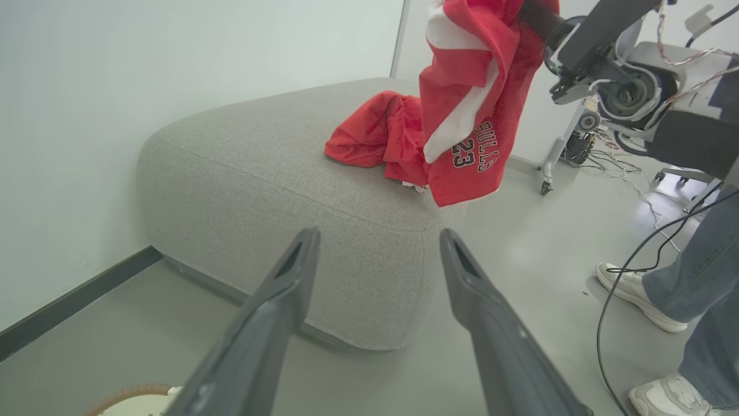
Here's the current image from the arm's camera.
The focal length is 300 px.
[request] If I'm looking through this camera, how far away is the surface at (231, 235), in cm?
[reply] 47.7 cm.
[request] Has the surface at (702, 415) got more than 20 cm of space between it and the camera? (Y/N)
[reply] Y.
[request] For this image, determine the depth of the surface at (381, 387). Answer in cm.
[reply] 54.4 cm.
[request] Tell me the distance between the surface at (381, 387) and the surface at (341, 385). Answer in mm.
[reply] 76 mm.
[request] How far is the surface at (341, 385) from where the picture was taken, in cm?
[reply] 53.2 cm.
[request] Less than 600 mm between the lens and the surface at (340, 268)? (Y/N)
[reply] Y.
